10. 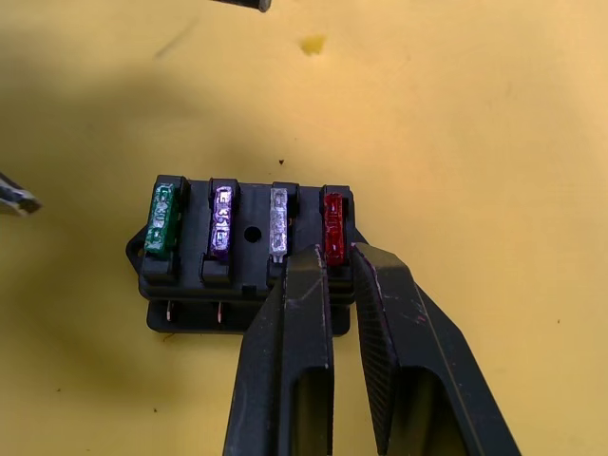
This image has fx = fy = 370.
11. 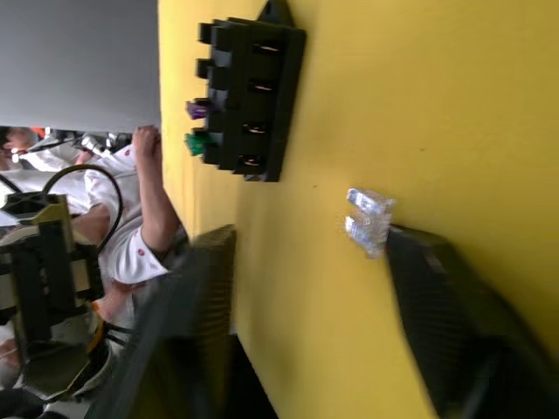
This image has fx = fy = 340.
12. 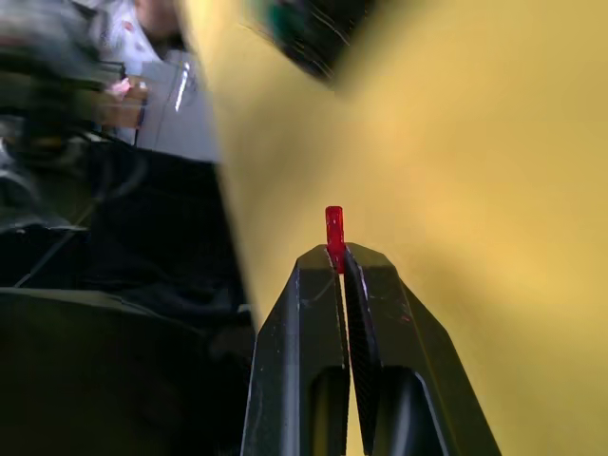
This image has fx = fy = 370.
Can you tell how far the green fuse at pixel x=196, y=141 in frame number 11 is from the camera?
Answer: 16.0 cm.
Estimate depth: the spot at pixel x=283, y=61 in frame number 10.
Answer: 16.4 cm.
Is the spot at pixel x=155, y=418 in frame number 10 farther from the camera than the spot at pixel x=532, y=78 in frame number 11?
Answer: Yep.
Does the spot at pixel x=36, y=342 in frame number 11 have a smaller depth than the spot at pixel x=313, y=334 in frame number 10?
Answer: Nope.
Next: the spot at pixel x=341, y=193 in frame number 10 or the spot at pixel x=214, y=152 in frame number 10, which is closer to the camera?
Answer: The spot at pixel x=341, y=193 in frame number 10.
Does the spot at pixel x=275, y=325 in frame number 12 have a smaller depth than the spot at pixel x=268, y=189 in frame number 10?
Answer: Yep.
